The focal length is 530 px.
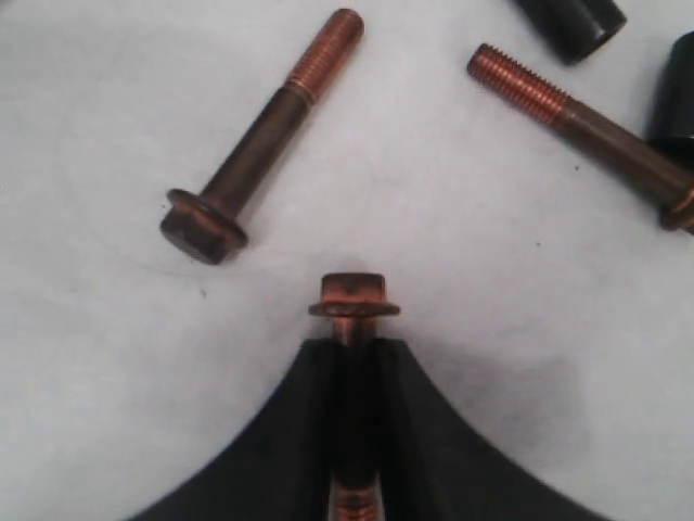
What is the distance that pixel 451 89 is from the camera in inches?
5.54

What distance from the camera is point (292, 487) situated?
0.065m

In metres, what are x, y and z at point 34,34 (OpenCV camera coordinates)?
(-0.075, -0.049, 0.130)

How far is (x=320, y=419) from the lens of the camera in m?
0.085

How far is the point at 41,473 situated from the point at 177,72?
0.310ft

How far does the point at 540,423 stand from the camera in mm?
127

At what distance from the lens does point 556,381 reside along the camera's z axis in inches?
5.09

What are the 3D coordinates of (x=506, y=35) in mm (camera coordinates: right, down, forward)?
(43, -55, 146)

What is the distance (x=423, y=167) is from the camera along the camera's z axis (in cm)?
13.6

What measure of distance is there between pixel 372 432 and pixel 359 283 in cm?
3.0

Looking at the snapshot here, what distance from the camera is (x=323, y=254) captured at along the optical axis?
0.421ft

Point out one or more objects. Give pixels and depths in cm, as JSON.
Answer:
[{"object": "copper bolt", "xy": [354, 304], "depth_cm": 10.9}]

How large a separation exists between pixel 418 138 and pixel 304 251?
41 mm

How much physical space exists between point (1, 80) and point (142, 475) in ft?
0.314

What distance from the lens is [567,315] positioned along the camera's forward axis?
0.133 m
